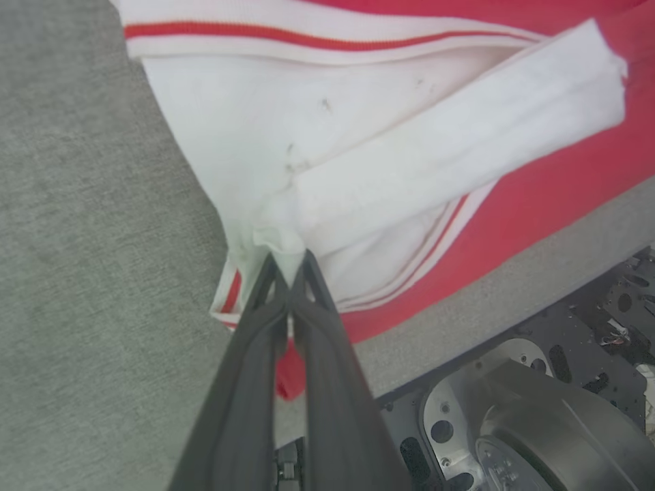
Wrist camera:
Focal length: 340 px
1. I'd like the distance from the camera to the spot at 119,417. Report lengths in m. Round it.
approx. 0.12 metres
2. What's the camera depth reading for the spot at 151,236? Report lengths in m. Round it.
approx. 0.11 metres
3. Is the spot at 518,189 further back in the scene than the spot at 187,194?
yes
